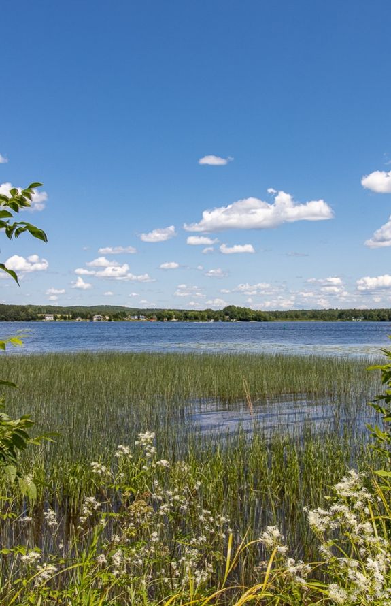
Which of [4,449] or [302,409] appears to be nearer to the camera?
[4,449]

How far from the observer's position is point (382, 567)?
2775 mm

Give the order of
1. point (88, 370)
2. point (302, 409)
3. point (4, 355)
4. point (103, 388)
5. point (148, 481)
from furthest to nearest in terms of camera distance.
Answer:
point (4, 355) > point (88, 370) > point (103, 388) > point (302, 409) > point (148, 481)

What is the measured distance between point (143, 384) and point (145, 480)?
12063 millimetres

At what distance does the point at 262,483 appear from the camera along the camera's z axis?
7.74 m

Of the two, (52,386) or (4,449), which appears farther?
(52,386)

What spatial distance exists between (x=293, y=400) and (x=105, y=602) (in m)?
13.5

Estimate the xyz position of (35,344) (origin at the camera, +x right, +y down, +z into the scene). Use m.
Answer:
(-19.64, 5.04, 58.50)

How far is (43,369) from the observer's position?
22391mm

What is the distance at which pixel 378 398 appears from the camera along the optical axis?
13.8ft

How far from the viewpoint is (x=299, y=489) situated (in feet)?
24.4

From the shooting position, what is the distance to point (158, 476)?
7.69 meters

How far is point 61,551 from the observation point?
5.71 metres

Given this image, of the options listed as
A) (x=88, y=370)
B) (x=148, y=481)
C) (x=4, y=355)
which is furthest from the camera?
(x=4, y=355)

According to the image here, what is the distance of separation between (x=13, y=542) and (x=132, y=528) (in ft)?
8.63

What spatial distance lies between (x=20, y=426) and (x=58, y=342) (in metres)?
61.9

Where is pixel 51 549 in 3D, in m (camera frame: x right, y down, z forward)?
(-1.74, 2.97, 5.78)

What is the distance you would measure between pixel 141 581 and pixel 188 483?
9.89 ft

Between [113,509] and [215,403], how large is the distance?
9.19 metres

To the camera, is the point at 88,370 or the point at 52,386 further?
the point at 88,370

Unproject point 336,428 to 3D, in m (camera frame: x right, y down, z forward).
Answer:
(3.24, 2.89, 11.01)

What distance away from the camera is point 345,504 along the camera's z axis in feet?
11.8

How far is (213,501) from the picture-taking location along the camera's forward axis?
679 centimetres
